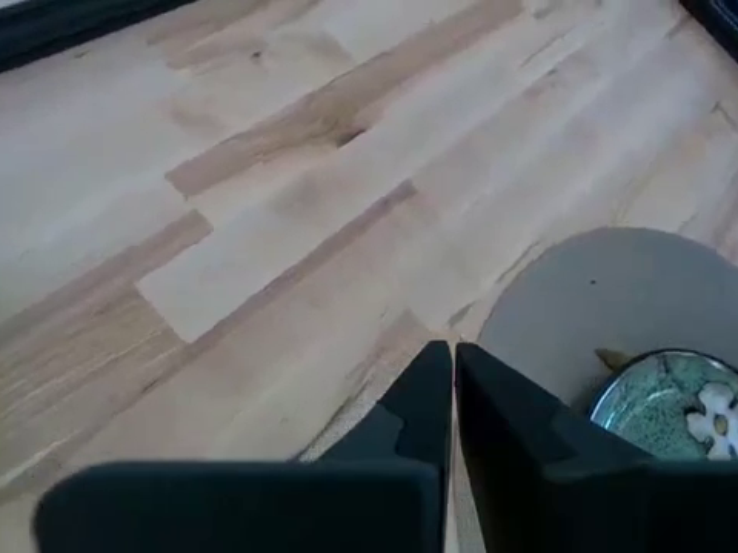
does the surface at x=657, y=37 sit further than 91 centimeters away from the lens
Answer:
no
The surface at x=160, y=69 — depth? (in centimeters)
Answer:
32.4 centimeters
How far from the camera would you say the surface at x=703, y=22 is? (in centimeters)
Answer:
53.9 centimeters
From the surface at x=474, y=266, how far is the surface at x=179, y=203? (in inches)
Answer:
7.4 inches
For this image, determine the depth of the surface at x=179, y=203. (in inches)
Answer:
11.7 inches
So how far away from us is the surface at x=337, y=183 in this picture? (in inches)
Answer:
13.0 inches
